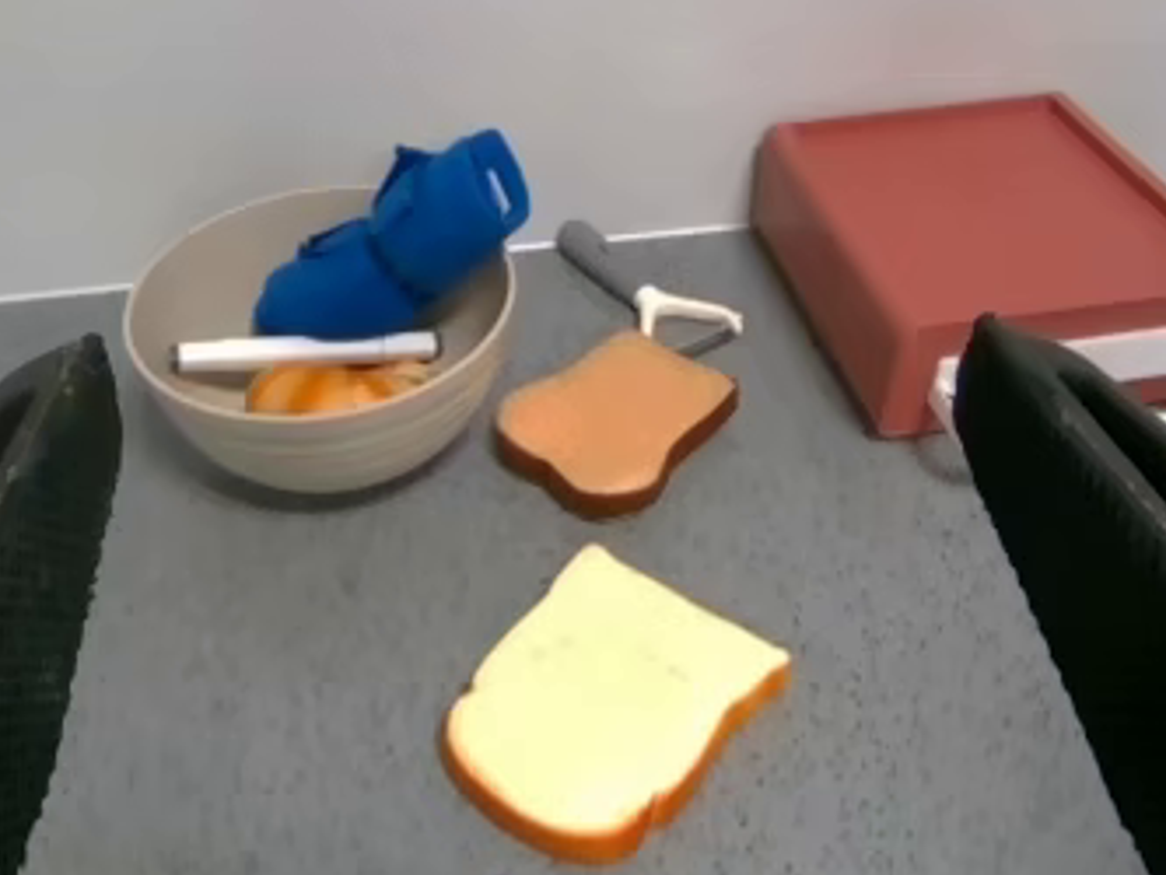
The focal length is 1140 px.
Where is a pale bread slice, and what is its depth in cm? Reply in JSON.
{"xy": [614, 705], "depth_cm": 38.6}
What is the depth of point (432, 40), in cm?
51.7
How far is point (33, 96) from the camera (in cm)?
51.8
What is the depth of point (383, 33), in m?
0.51
